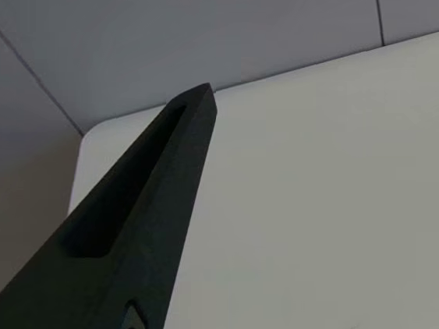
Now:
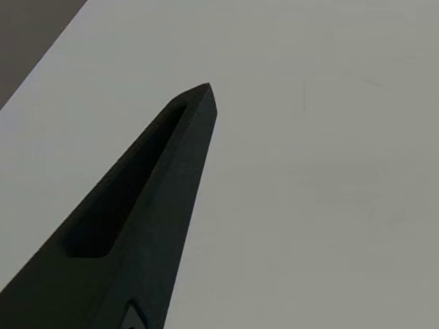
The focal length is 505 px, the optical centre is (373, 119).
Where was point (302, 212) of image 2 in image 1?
out of view
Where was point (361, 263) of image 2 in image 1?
out of view
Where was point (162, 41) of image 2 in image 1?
hidden
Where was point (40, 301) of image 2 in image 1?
on the gripper
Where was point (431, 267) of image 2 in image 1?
out of view
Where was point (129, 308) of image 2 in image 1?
on the gripper
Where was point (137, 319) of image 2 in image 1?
on the gripper
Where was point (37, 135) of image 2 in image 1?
out of view
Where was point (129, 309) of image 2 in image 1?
on the gripper
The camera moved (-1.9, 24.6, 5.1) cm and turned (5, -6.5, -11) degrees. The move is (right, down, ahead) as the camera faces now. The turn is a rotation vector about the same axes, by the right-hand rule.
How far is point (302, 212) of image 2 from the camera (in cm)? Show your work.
Same point in image 1: out of view, so can't triangulate
Depth by eye ≈ 25.8 cm
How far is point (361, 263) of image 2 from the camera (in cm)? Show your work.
Same point in image 1: out of view, so can't triangulate
Depth by eye ≈ 23.3 cm
